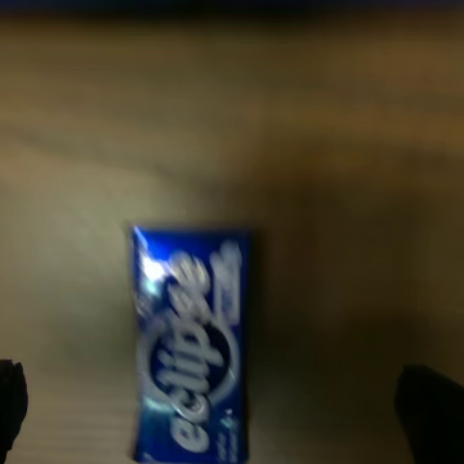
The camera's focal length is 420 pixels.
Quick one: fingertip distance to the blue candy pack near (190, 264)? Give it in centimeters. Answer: Roughly 3.8 cm.
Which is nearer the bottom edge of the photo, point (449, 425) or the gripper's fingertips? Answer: Point (449, 425).
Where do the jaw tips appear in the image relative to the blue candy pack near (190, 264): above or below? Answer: Below.
